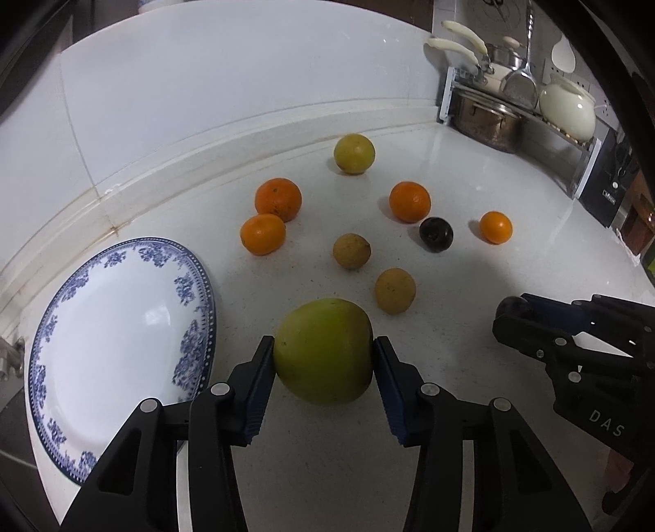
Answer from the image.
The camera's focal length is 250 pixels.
| distance camera to the spot at <493, 319> | 157 mm |
| the big green apple at <324, 350> camera range | 95 mm |
| the steel pot at <487, 119> → the spot at <314, 108> length | 404 mm |
| the yellow-green fruit at <354, 154> depth | 255 mm |
